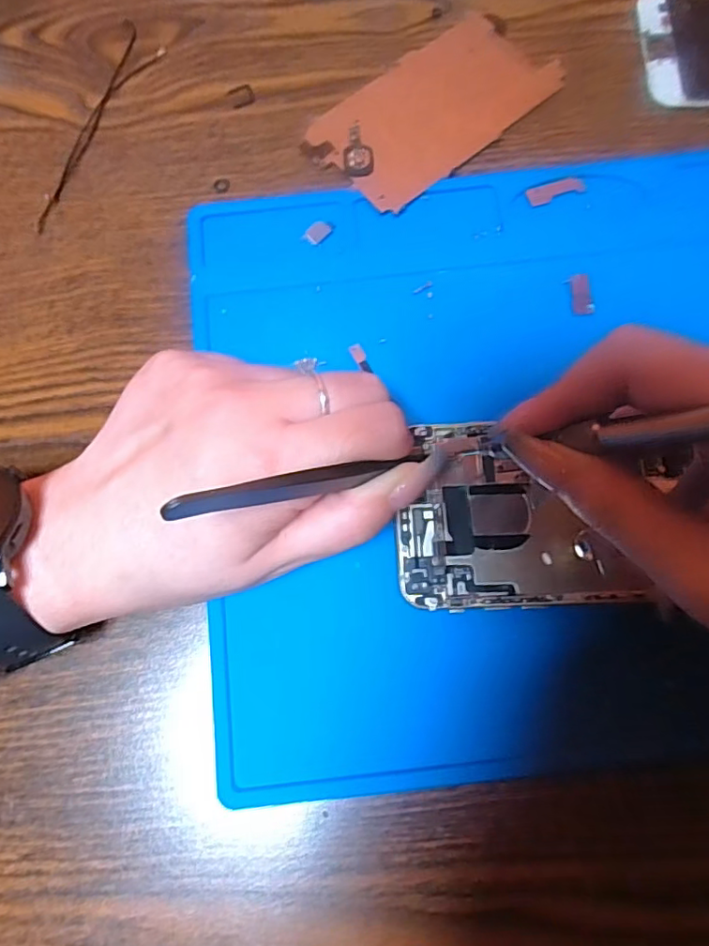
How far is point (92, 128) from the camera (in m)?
0.25
